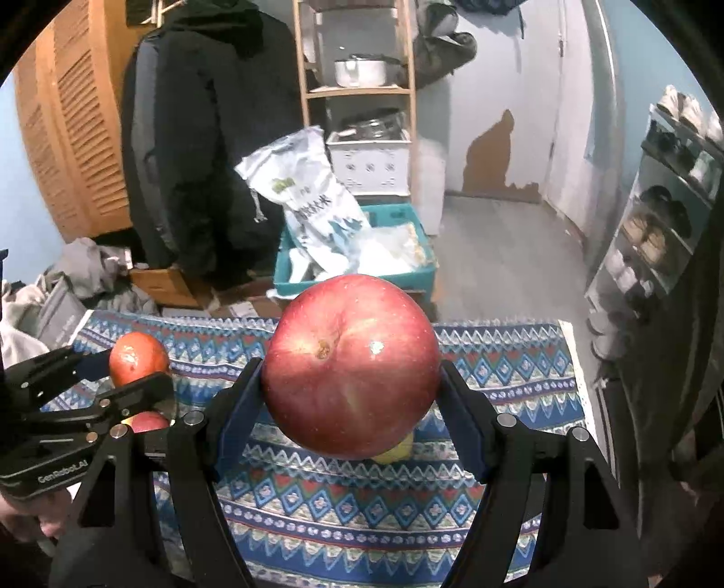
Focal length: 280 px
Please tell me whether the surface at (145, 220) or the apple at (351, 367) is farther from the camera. The surface at (145, 220).
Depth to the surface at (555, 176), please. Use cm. Around 127.9 cm.
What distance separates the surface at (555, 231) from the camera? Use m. Around 1.270 m.
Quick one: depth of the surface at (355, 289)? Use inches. Around 3.8 in.
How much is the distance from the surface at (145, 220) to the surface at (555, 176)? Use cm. Around 204.9 cm.
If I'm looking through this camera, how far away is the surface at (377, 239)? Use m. Around 0.611 m.
